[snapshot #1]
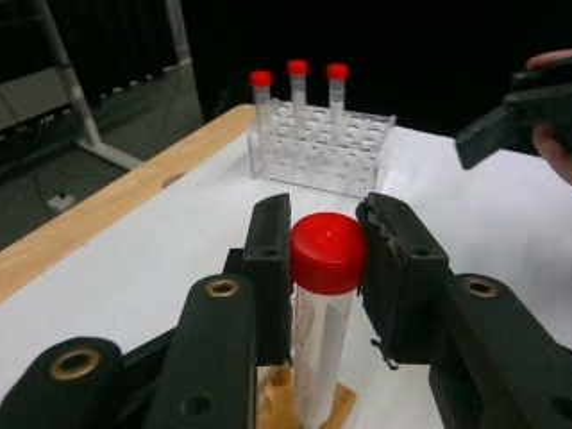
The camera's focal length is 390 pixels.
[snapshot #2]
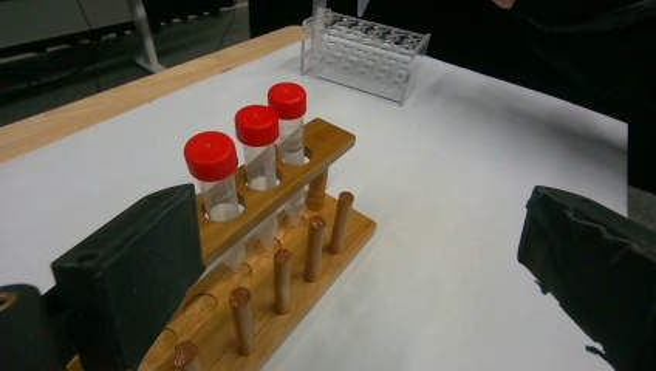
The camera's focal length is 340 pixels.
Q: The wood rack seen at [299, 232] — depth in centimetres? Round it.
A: The depth is 26 cm.
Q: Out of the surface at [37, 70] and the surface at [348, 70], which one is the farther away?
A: The surface at [37, 70] is further away.
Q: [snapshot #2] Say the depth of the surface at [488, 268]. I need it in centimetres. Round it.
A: The camera is 27 cm from the surface at [488, 268].
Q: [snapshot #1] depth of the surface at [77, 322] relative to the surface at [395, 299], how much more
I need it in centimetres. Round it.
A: By about 25 cm.
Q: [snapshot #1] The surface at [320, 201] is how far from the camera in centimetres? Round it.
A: It's roughly 45 cm from the lens.
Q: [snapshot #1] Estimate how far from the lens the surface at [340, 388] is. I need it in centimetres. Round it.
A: 26 cm from the camera.
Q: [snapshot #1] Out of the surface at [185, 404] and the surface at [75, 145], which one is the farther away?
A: I'd go with the surface at [75, 145].
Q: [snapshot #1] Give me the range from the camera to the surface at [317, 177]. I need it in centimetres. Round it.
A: About 45 cm from the camera.
